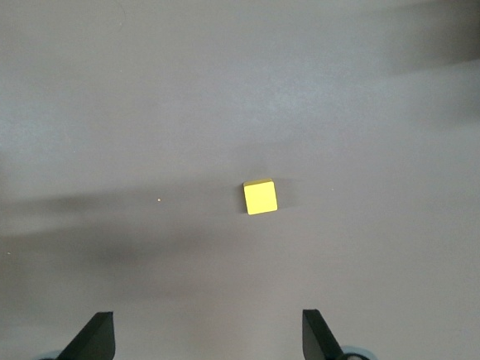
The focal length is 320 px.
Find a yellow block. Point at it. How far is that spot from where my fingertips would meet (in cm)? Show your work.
Where the fingertips would meet: pixel (208, 316), depth ≈ 16.4 cm
Yellow block: pixel (259, 192), depth ≈ 53.3 cm
Ahead = object depth − fingertip depth = 53.3 − 16.4 = 36.9 cm
Right of the fingertips ≈ 6.0 cm
Down from the fingertips ≈ -7.2 cm
Total distance = √(ahead² + right² + down²) = √(36.9² + 6.0² + (-7.2)²) = 38.1 cm
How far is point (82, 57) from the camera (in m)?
0.540
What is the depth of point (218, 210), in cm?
58.7
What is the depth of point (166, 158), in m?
0.570
